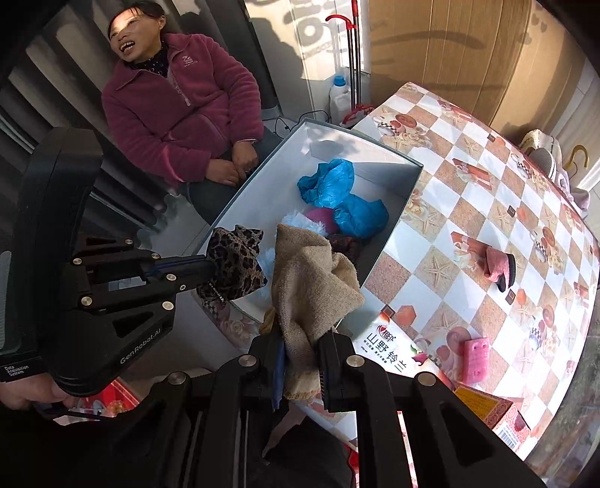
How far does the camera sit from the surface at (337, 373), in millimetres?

73 millimetres.

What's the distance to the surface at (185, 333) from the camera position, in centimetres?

94 centimetres.

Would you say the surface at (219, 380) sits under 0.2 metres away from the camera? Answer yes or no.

Yes.

